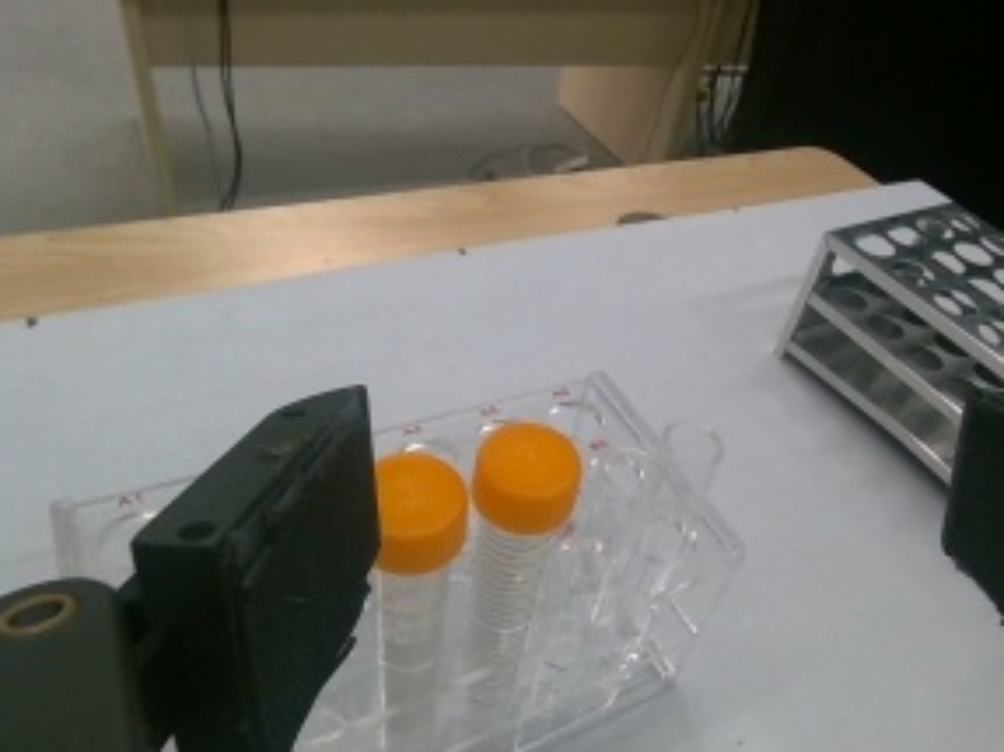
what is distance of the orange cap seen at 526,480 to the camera 5.7 in
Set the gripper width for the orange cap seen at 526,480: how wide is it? 0.8 in
